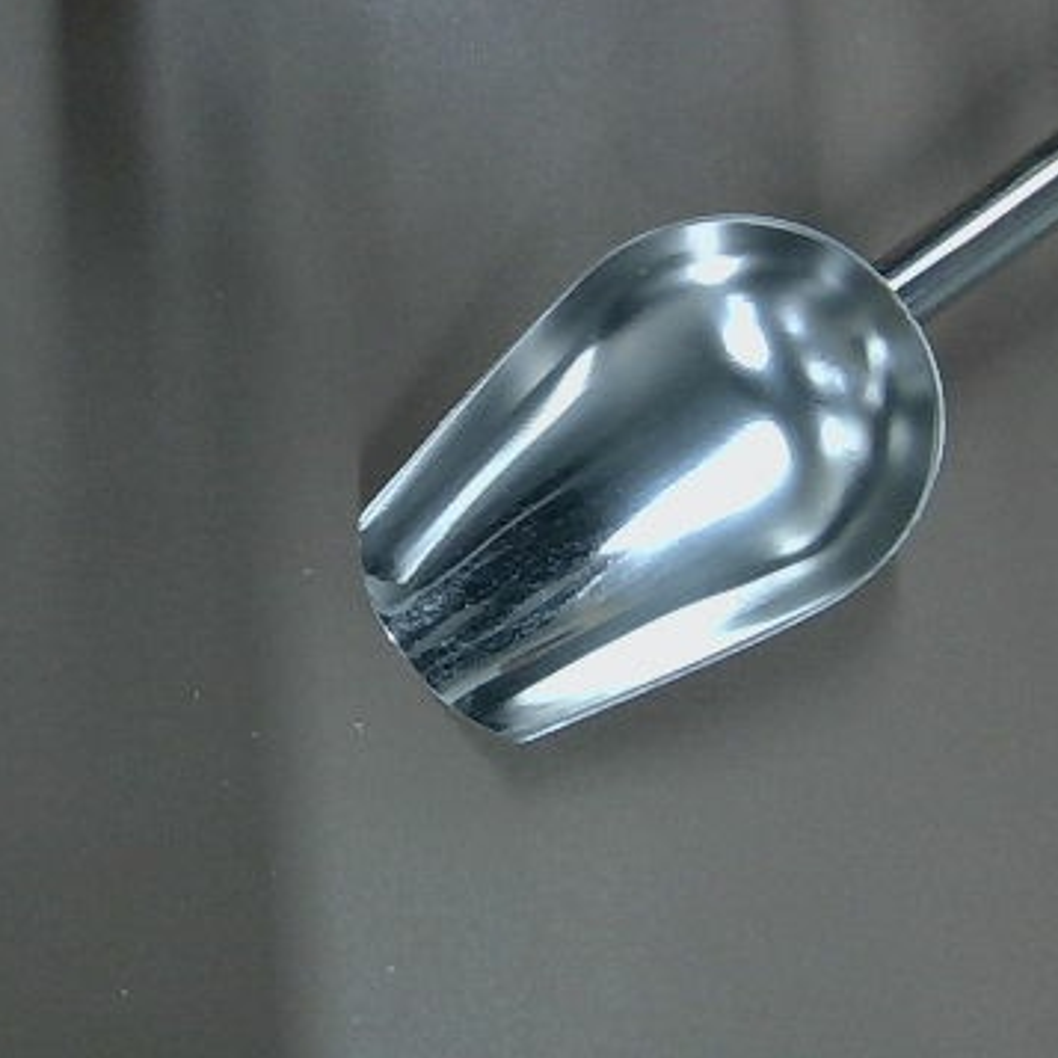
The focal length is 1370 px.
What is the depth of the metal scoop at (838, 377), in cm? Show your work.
Real size ≈ 7.9 cm
Edge pixels: (758, 218), (912, 525)
Size in pixels = √((912 − 758)² + (525 − 218)²) = 343 px
Depth = focal length × real size / size in pixels = 1370 × 7.9 / 343 = 31.6 cm
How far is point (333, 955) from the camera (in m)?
0.355
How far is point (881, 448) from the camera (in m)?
0.323
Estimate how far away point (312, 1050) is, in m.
0.355
